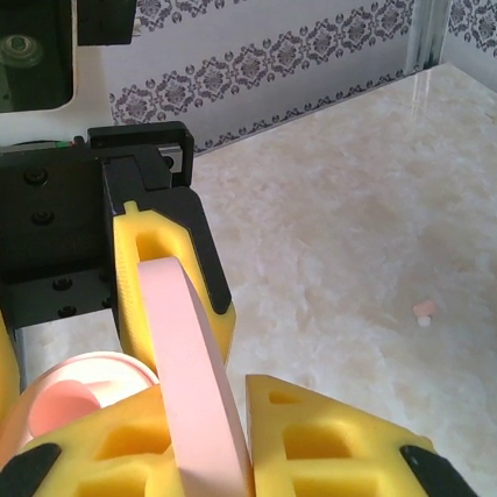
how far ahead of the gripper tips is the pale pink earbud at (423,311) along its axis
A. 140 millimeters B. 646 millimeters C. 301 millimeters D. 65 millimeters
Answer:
C
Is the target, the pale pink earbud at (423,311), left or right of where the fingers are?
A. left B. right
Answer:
B
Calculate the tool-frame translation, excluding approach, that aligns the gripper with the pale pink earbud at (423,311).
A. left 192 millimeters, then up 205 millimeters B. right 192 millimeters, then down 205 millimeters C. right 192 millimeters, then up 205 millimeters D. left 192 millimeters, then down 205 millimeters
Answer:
B
